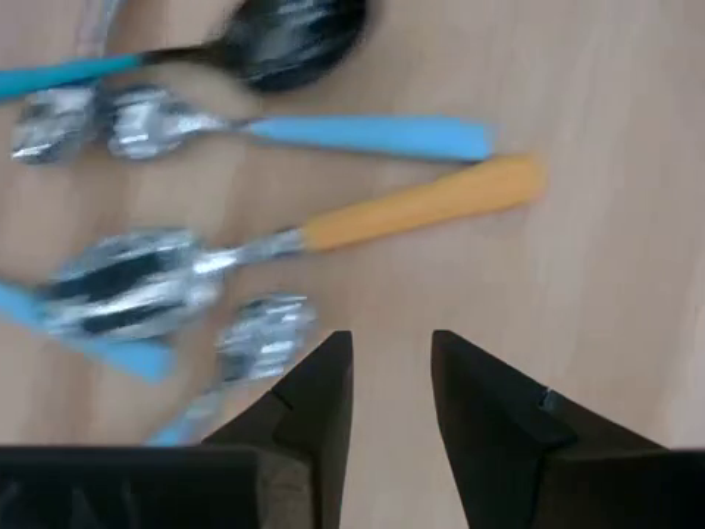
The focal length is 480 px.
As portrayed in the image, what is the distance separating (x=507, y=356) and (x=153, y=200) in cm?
15.4

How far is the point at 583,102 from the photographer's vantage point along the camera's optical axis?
187 millimetres

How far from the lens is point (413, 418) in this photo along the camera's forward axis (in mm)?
193

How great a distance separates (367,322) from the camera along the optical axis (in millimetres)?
191

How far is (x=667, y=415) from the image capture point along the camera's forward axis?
0.196m

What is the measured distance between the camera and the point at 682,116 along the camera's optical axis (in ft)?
0.618

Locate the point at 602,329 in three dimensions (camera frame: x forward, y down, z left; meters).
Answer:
(0.193, 0.026, -0.101)

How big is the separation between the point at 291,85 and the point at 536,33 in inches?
3.87

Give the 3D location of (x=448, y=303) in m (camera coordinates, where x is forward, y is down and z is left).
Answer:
(0.191, 0.016, -0.038)

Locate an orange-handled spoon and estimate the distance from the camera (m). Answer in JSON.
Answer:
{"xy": [416, 206], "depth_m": 0.181}

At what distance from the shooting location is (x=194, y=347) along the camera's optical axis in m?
0.190

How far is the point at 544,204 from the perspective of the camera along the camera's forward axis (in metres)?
0.189

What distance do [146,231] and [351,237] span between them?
8.1 cm

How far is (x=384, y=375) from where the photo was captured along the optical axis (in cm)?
19.2

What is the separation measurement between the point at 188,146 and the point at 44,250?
7.1 cm
